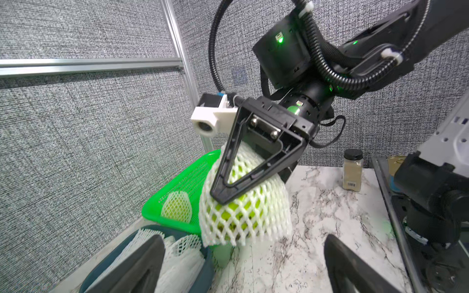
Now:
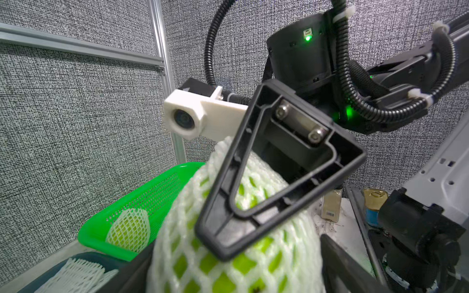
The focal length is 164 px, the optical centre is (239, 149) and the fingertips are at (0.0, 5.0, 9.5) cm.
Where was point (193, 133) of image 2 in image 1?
[213, 134]
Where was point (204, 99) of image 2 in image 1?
[215, 110]
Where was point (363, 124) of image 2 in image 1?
[348, 92]
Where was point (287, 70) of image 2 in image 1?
[273, 68]
